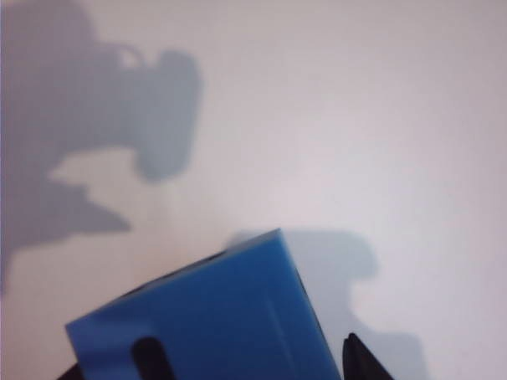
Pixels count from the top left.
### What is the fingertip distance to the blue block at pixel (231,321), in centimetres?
2.5 centimetres.

